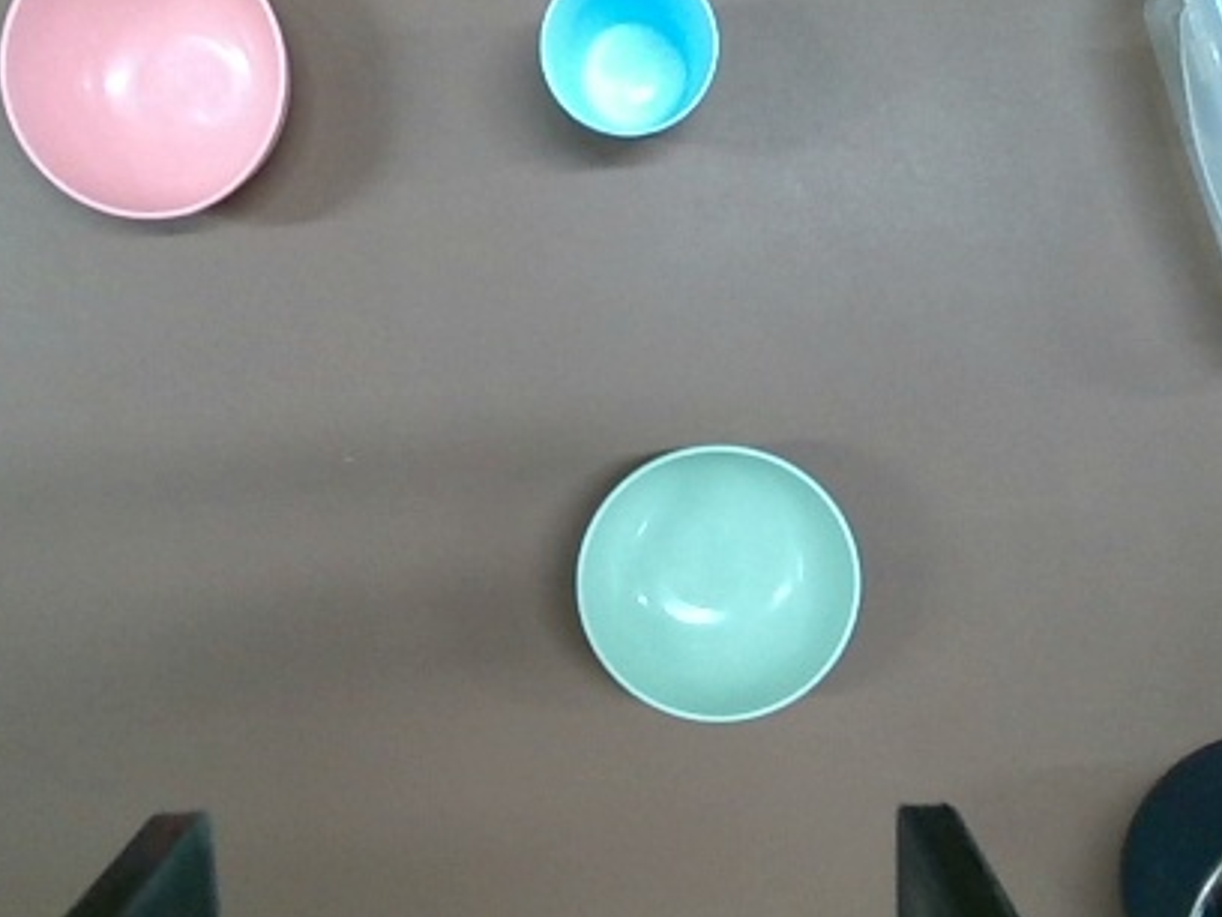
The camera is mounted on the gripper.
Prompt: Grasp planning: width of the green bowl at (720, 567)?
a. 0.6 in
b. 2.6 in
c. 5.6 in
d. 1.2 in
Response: c

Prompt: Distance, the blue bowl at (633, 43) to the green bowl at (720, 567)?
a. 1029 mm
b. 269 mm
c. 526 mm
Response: b

